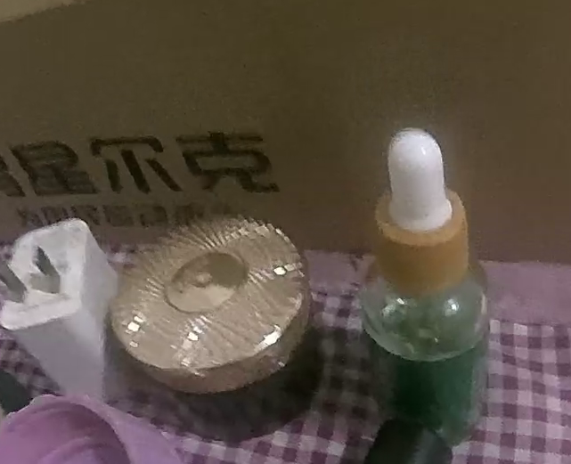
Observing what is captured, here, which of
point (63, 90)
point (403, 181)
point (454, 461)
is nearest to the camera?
point (403, 181)

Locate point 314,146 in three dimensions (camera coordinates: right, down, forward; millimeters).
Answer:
(9, -26, 204)

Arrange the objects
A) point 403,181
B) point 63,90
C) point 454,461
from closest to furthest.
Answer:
1. point 403,181
2. point 454,461
3. point 63,90

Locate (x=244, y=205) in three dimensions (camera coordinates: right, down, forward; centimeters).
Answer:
(-1.4, -0.9, 23.0)

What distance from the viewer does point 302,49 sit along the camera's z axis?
0.178 m

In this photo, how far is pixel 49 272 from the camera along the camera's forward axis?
19.4 cm

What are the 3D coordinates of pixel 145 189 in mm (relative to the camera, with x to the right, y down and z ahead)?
(-50, -16, 236)

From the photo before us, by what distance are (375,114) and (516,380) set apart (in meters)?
0.088

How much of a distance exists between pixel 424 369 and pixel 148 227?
0.138 m

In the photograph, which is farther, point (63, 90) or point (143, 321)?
point (63, 90)

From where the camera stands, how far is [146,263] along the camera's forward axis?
7.57 inches

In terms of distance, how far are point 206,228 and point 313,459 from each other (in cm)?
7.4

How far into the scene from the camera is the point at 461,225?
5.26 inches

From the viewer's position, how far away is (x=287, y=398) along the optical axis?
187 millimetres

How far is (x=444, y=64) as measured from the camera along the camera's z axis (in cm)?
17.0

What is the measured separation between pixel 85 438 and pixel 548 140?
15.0 cm

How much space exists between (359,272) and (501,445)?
79 mm

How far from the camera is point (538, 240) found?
0.685 ft

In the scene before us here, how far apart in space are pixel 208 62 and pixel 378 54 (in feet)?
0.160

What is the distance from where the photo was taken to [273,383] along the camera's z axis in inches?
7.04

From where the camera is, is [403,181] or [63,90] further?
[63,90]

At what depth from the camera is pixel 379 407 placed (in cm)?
17.5

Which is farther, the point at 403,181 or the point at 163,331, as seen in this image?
the point at 163,331
